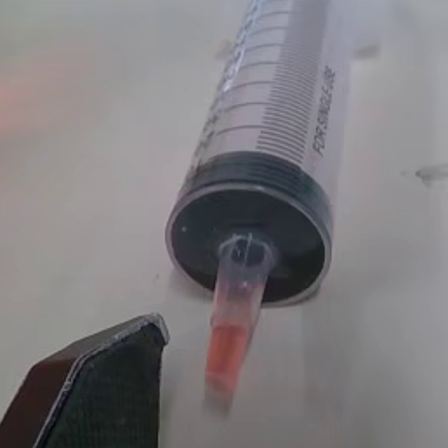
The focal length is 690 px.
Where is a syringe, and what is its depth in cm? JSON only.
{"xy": [249, 231], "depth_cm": 13.3}
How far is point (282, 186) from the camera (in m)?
0.130
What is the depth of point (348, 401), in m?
0.124
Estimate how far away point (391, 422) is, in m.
0.121
